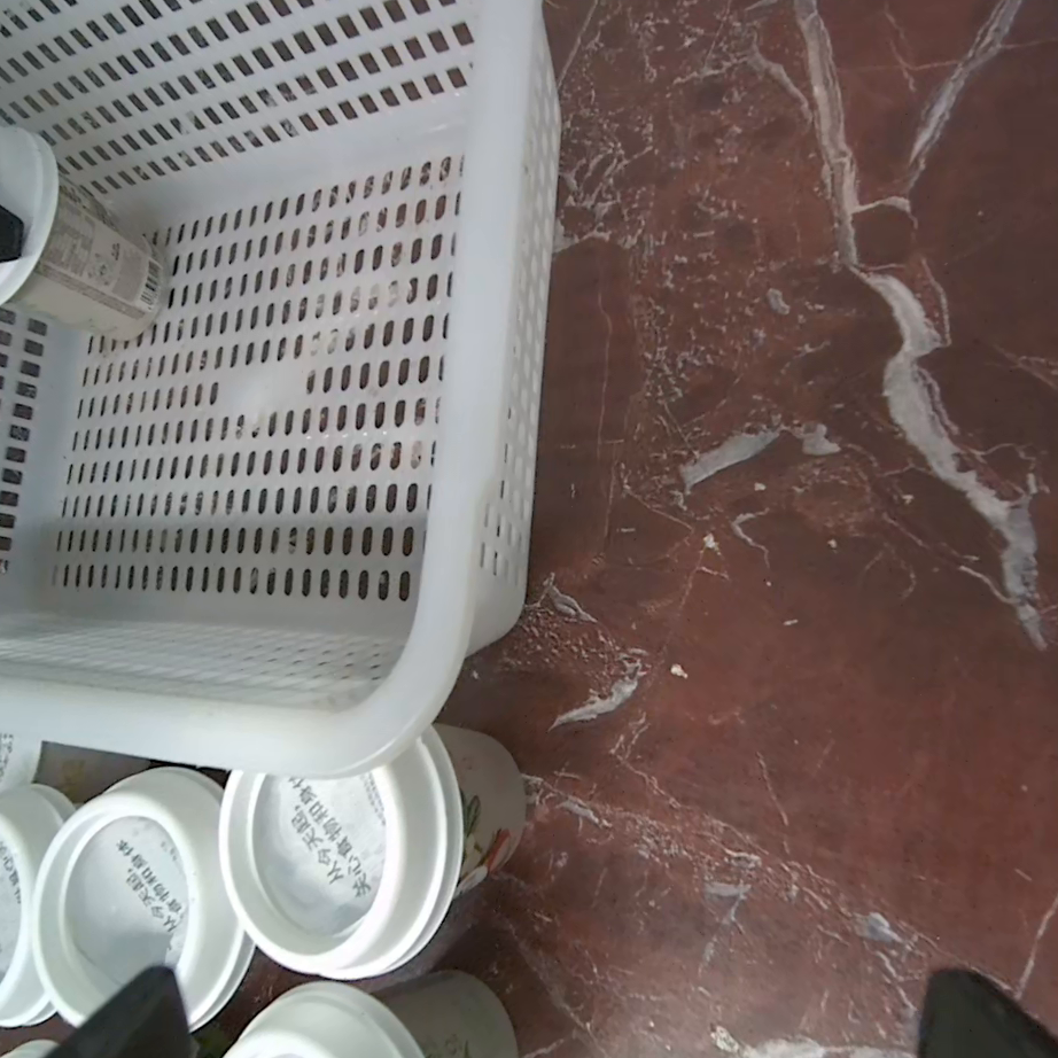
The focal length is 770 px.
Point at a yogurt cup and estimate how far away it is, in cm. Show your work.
Pixel: (350, 856)
Opposite edges: (228, 892), (525, 824)
Span in pixels = √((525 − 228)² + (892 − 824)²) = 305 px
Actual span ≈ 9.0 cm
Distance = focal length × actual span ÷ span in pixels = 770 × 9.0 ÷ 305 = 22.7 cm
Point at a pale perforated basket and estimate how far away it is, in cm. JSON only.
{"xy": [181, 545], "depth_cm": 34.5}
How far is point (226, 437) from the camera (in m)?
0.343
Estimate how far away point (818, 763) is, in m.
0.227
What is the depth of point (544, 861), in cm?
25.9
